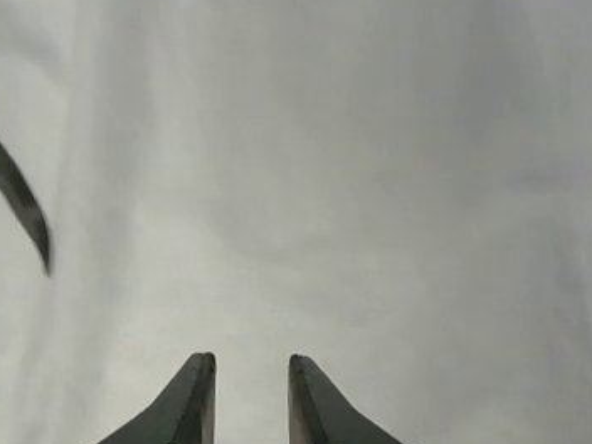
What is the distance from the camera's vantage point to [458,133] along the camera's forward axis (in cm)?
20.5

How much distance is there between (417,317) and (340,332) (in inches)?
1.06

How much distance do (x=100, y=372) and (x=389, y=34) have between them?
0.159 m

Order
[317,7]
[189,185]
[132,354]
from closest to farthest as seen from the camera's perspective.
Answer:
1. [317,7]
2. [189,185]
3. [132,354]

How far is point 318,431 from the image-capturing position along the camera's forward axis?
9.9 cm

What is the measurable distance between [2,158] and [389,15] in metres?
0.138

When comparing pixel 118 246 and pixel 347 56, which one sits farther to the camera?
pixel 118 246

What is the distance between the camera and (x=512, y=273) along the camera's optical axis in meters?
0.215

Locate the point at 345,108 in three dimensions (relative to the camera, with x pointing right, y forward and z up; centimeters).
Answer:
(1.5, 20.8, 3.4)

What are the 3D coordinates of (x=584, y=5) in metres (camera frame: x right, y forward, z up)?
(0.079, 0.191, 0.059)

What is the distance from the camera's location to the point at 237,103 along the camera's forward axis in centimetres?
21.2

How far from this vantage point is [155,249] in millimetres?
229

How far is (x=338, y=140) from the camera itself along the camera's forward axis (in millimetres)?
210

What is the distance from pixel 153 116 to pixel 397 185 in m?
0.082

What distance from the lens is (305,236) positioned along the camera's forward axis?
0.724 ft

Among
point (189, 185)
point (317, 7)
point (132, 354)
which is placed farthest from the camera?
point (132, 354)

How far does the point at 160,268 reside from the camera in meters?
0.231

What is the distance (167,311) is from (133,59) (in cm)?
8.7

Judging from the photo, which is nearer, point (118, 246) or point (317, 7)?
point (317, 7)

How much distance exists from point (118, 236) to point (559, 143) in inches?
5.73

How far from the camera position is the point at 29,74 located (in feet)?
0.716

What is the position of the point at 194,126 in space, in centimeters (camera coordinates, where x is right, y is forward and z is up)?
(-3.3, 21.6, 3.0)

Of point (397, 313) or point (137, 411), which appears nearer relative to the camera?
point (397, 313)
